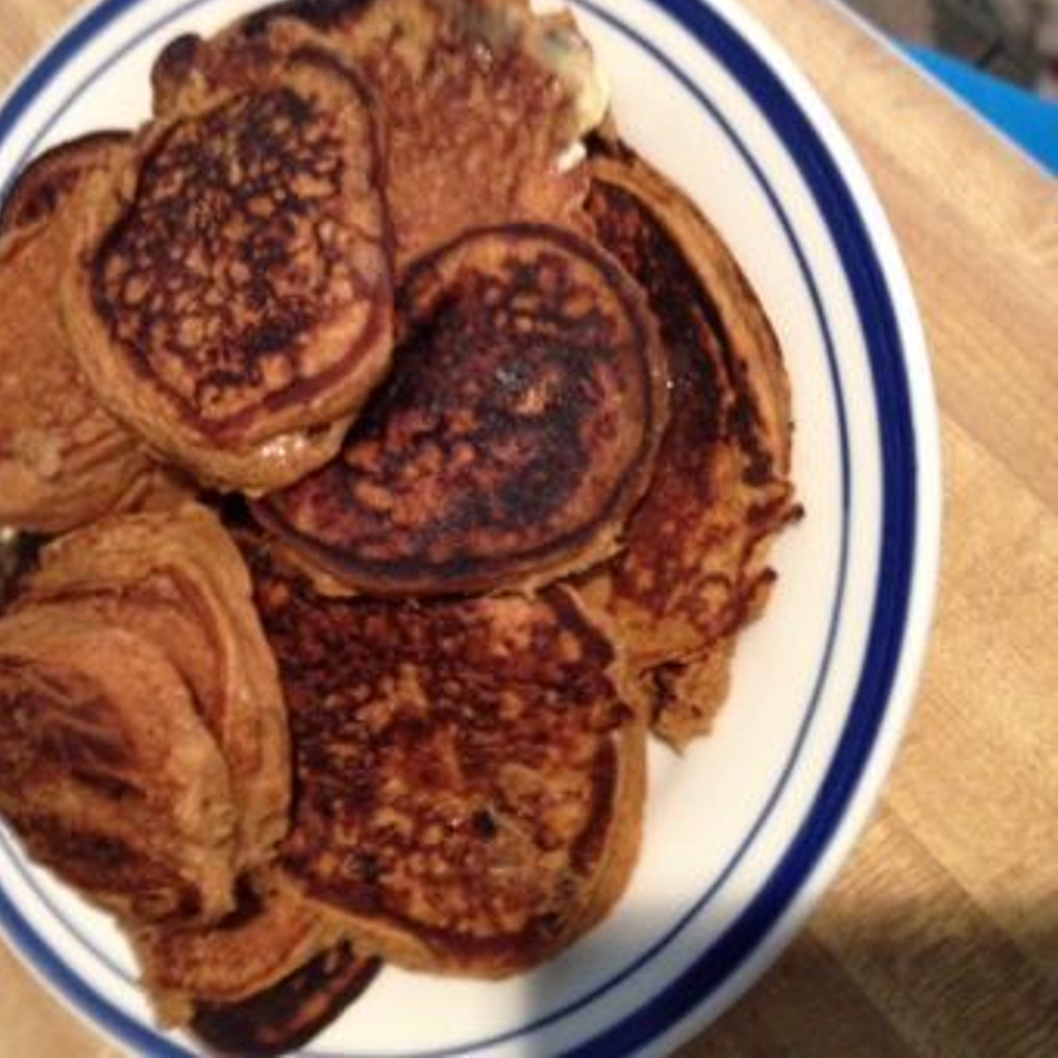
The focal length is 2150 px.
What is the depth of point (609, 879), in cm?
43.8
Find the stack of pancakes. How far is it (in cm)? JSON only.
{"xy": [349, 497], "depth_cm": 44.6}
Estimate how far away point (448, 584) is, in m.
0.438
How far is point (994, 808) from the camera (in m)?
0.418
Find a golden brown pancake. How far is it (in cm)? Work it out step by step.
Position in the image: (699, 451)
Opposite edges: (662, 178), (699, 730)
Span in pixels = sqrt((699 - 662)^2 + (730 - 178)^2) = 553 px
Physical span: about 11.1 cm
Distance from the camera = focal length * physical span / span in pixels = 2150 * 11.1 / 553 = 43.2 cm
